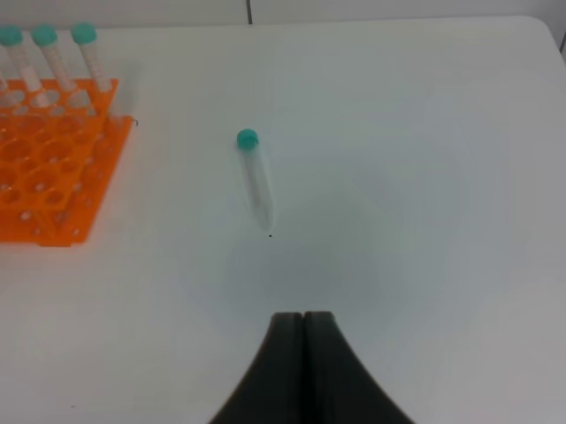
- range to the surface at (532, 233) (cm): 45.5
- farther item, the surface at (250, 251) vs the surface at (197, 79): surface at (197, 79)
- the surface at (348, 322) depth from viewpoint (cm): 40.6
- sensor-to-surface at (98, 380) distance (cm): 38.5
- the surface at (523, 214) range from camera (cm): 46.9
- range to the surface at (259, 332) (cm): 40.4
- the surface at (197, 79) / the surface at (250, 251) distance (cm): 25.6
